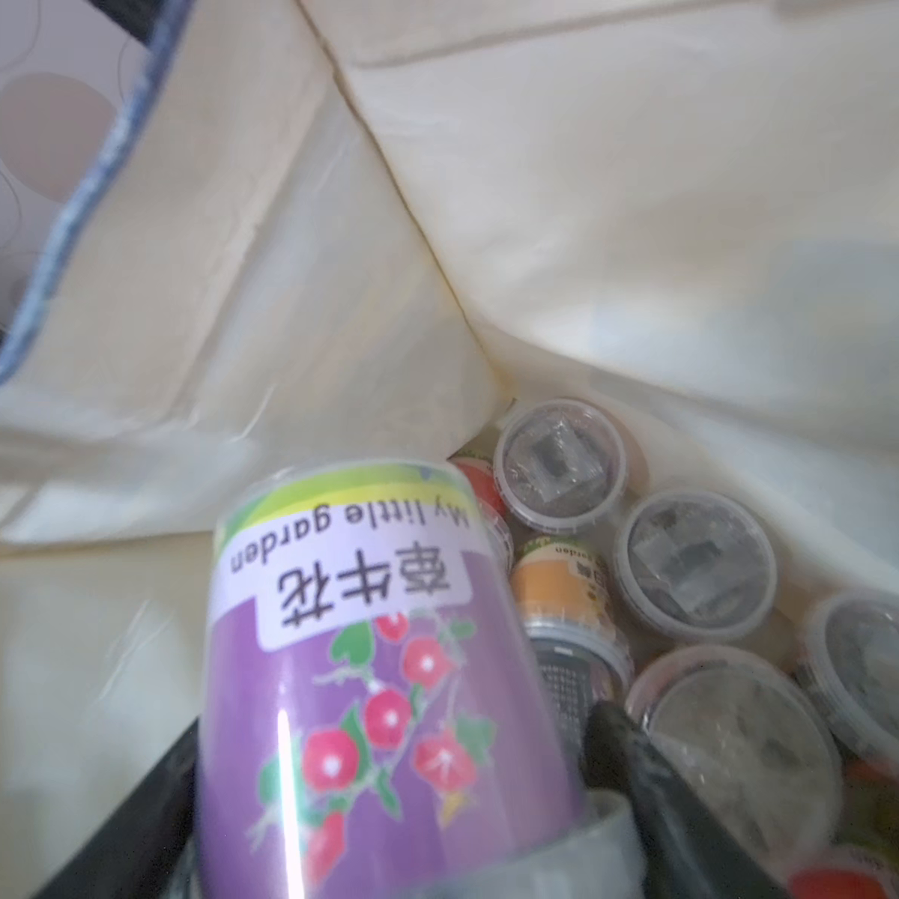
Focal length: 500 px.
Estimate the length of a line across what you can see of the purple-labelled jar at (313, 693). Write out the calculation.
True size ≈ 4.7 cm
Edges: (200, 729), (520, 628)
Size in the image = √((520 - 200)² + (729 - 628)²) = 336 px
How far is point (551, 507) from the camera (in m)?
0.266
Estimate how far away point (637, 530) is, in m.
0.253
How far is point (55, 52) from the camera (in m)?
0.380
